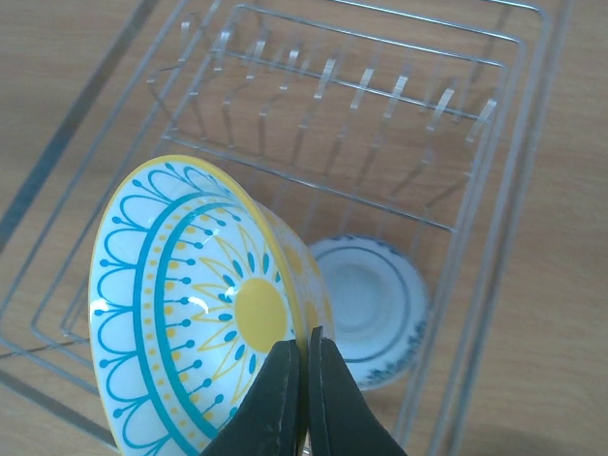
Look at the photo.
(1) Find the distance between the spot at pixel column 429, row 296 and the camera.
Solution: It's roughly 31.6 cm from the lens.
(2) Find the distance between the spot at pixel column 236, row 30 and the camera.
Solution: It's roughly 42.5 cm from the lens.
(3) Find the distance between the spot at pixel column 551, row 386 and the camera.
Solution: It's roughly 28.7 cm from the lens.
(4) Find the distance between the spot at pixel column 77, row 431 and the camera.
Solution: It's roughly 31.1 cm from the lens.
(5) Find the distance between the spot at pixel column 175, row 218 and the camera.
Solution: It's roughly 16.1 cm from the lens.
